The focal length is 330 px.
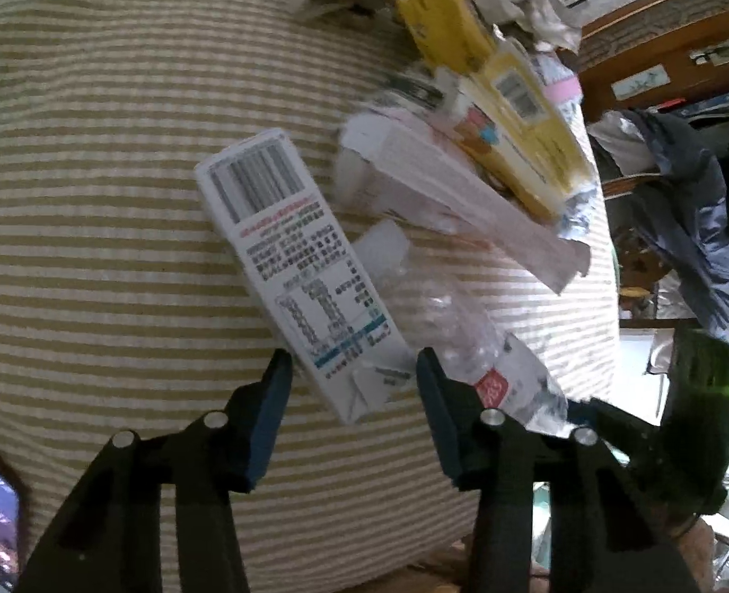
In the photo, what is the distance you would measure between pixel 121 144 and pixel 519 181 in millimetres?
207

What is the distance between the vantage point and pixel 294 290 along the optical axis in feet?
0.355

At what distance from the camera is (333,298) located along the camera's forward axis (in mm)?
115

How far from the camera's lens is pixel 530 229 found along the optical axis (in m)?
0.150

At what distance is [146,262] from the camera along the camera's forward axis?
124 millimetres

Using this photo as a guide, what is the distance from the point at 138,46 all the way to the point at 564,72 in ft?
0.915

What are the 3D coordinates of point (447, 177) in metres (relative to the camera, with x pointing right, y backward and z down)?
(0.036, -0.129, -0.050)

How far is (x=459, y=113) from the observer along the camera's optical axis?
12.3 cm

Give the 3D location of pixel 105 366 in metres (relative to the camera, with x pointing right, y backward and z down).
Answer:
(-0.119, -0.113, 0.035)

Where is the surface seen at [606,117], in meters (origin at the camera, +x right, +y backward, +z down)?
(0.622, -0.558, -0.434)

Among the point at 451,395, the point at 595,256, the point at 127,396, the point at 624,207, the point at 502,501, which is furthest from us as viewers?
the point at 624,207

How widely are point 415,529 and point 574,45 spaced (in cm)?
35.0

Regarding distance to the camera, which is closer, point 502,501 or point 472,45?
point 502,501

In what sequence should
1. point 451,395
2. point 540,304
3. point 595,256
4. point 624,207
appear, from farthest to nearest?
point 624,207, point 595,256, point 540,304, point 451,395

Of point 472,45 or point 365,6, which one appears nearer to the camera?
point 472,45

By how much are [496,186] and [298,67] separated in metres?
0.135

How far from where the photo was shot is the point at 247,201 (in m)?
0.103

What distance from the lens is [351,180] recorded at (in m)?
0.133

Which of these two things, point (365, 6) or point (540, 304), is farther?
point (540, 304)

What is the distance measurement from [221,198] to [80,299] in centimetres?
9.1

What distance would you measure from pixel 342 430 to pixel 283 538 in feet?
0.262

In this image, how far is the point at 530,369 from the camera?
16.2 cm

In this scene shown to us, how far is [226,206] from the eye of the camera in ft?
0.328
